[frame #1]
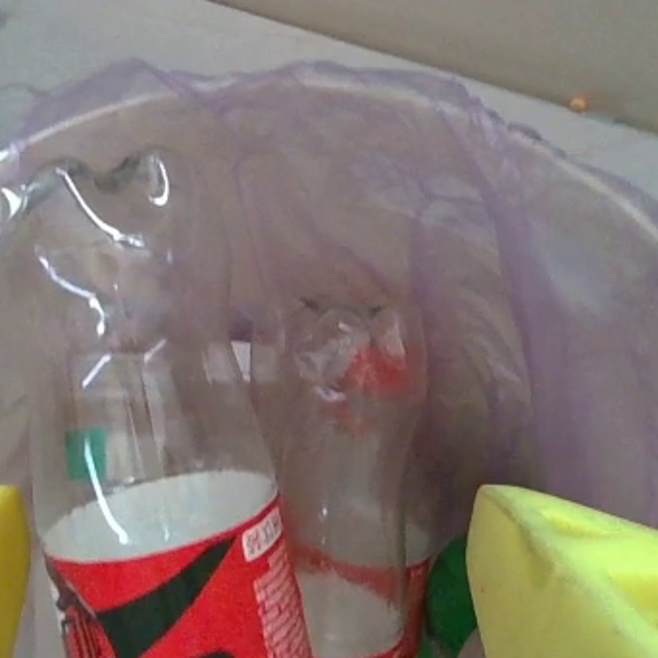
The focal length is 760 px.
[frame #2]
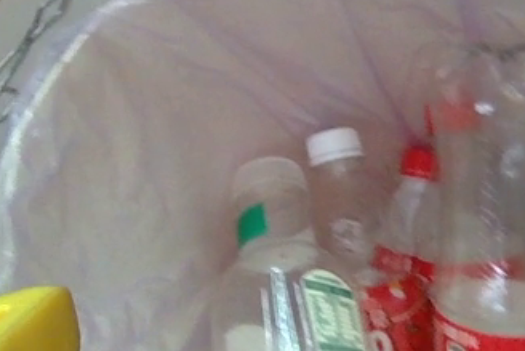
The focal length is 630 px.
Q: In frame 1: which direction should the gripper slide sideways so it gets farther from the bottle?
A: Right.
